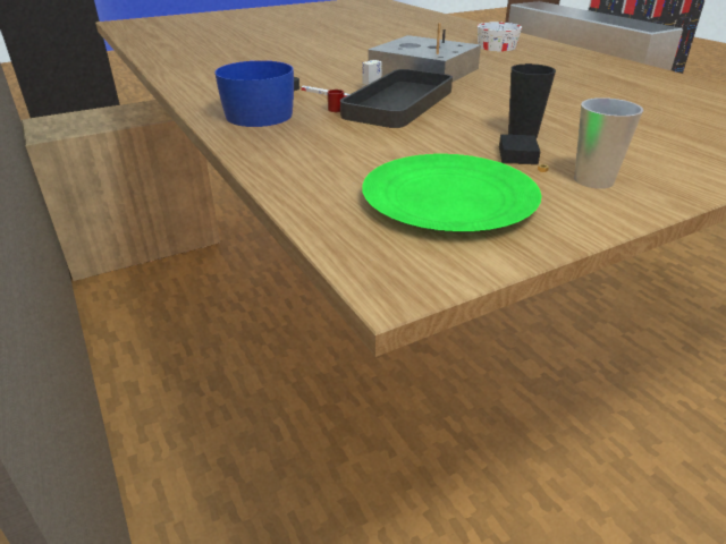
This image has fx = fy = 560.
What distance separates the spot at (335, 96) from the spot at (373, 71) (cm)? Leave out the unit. 14.6
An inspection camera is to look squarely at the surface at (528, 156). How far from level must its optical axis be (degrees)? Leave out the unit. 2
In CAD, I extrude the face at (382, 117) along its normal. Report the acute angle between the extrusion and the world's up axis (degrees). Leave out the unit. 90
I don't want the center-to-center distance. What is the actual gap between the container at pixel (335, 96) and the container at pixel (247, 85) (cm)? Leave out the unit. 6.1
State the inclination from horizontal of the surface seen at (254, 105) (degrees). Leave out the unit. 84
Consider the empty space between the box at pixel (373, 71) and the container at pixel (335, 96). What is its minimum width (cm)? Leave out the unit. 10.5
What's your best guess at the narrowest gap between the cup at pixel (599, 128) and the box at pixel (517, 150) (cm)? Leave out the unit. 5.4
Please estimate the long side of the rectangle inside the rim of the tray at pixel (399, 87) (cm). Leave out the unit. 24.9
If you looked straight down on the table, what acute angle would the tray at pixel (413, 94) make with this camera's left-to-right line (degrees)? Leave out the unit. 62
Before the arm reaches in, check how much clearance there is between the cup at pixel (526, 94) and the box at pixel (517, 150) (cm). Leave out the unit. 3.0
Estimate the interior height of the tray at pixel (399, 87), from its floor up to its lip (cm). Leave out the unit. 2.4
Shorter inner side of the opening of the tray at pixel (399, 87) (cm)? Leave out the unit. 11.6
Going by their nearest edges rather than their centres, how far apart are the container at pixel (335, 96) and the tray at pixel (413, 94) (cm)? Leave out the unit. 0.9
